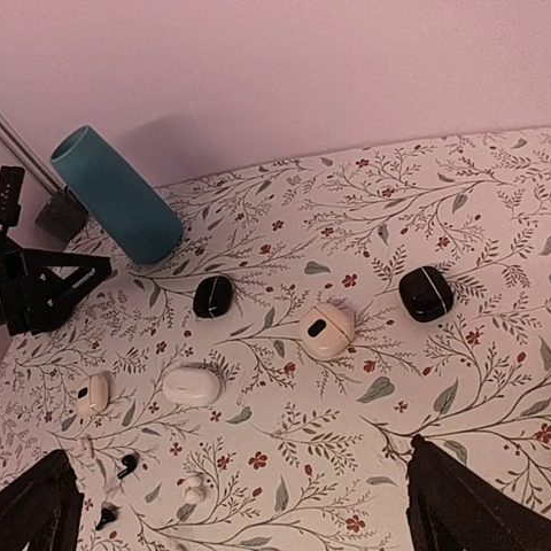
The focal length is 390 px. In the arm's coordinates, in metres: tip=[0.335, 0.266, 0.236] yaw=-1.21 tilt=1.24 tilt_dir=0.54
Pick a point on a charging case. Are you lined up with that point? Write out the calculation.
Charging case: at (325, 327)
Where the gripper would land if lowered straight down: (380, 524)
Gap right in the picture ≈ -0.015 m
Gap up in the picture ≈ 0.177 m
Picture right, in the arm's axes = (cos(yaw), sin(yaw)) = (cos(-1.21), sin(-1.21)) = (0.353, -0.936)
Picture up, in the arm's axes = (-sin(yaw), cos(yaw)) = (0.936, 0.353)
Move = gap right × picture right + gap up × picture up = -0.015 × (0.353, -0.936) + 0.177 × (0.936, 0.353) = (0.160, 0.077) m
New position = tip + move = (0.335, 0.266) + (0.160, 0.077) = (0.495, 0.343) m
Distance to move = √(0.160² + 0.077²) = 0.178 m
Lined up (within 0.02 m)? 0.178 ≥ 0.02, so no
